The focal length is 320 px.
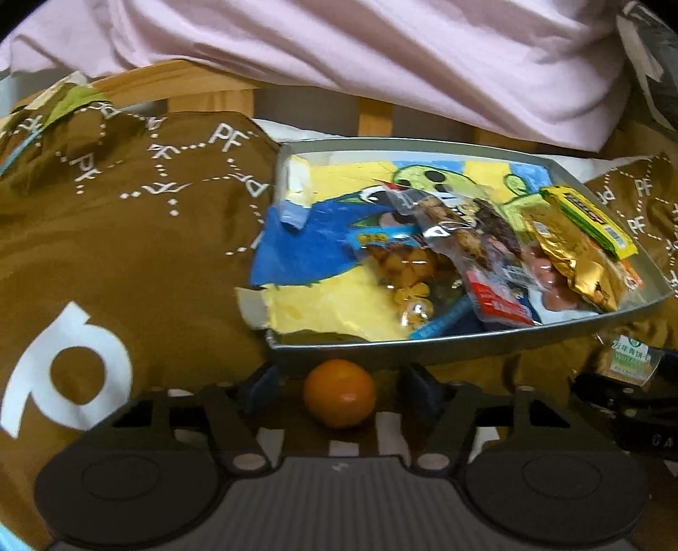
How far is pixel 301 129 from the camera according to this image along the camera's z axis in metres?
0.384

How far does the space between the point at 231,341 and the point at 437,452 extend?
0.369ft

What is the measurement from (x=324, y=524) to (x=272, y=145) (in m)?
0.337

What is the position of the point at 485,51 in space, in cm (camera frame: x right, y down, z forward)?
(20.7, -35.1, 31.6)

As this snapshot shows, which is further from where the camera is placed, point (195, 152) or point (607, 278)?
point (195, 152)

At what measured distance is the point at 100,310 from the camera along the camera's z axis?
0.370 feet

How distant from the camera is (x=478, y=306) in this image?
0.142 meters

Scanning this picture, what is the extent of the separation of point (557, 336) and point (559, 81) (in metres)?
0.476

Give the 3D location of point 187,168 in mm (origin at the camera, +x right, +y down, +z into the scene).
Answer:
(-131, -107, 228)

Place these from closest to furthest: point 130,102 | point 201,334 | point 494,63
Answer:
1. point 201,334
2. point 130,102
3. point 494,63

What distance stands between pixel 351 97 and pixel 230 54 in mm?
168

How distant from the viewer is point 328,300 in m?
0.187

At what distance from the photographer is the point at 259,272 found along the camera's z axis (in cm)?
15.4

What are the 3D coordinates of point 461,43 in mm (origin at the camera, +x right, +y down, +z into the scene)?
(162, -342, 304)

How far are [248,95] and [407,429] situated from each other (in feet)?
1.310

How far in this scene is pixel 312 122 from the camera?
380mm

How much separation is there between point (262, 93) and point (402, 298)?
33.8 cm

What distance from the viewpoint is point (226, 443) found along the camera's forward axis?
0.064 metres

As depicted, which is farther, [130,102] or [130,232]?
[130,102]

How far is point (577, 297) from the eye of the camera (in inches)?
7.38

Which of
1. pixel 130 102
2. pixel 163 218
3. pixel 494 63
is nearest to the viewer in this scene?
pixel 163 218

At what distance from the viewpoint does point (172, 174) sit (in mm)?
214
